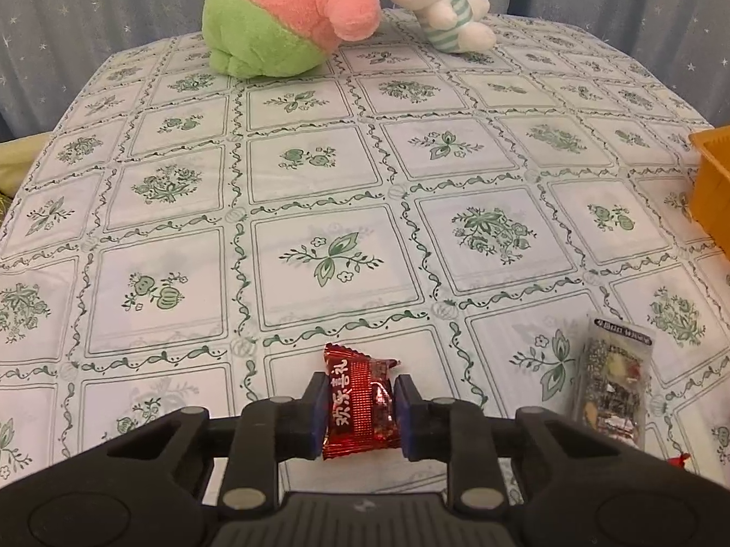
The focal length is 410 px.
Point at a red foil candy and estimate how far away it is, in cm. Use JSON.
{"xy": [359, 402], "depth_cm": 15.1}
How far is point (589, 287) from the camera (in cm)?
21.5
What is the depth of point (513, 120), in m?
0.310
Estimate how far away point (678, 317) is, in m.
0.201
